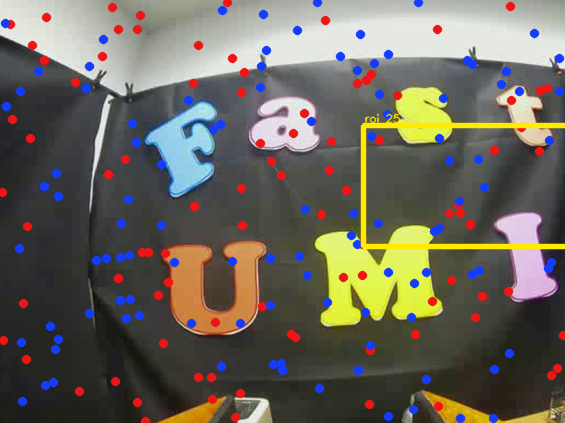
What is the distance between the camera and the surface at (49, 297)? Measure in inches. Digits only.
31.6

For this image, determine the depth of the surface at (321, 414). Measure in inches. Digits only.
31.5

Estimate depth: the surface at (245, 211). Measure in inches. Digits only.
41.2

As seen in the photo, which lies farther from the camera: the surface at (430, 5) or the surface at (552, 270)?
surface at (430, 5)

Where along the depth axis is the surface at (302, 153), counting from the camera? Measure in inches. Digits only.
43.3

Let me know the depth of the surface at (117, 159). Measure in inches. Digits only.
46.1

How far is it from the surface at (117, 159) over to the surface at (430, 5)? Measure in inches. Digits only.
79.6

